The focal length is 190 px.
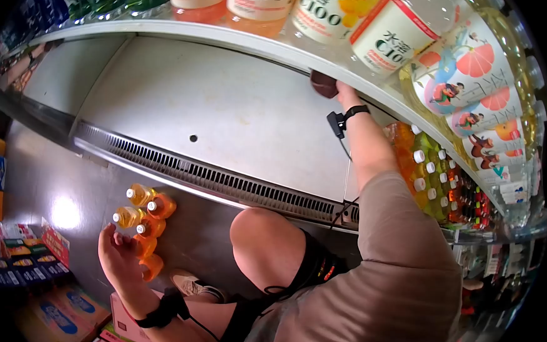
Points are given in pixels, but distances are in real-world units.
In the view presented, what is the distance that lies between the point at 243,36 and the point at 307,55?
0.065 meters

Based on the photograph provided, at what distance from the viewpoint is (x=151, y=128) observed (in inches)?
18.80

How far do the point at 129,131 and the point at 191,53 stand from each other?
1.081 feet

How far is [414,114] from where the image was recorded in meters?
0.189

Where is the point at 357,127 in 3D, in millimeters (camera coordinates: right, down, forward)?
(193, -98, 401)

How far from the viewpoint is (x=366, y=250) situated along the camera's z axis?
0.231 metres

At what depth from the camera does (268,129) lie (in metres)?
0.527

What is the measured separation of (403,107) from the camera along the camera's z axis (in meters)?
0.185

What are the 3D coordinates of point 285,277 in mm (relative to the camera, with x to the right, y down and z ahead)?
(30, 248, 401)

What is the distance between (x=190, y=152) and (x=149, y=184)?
1.563 ft

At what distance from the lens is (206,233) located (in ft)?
2.530

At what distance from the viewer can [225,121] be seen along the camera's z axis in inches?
19.79

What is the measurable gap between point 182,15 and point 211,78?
41.1 cm

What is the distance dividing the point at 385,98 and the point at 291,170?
1.182 ft

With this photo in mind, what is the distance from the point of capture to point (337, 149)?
579 millimetres

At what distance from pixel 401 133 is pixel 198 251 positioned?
2.915 feet

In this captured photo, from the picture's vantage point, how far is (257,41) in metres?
0.152

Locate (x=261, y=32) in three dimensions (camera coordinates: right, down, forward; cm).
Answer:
(-1.0, -14.0, 15.8)
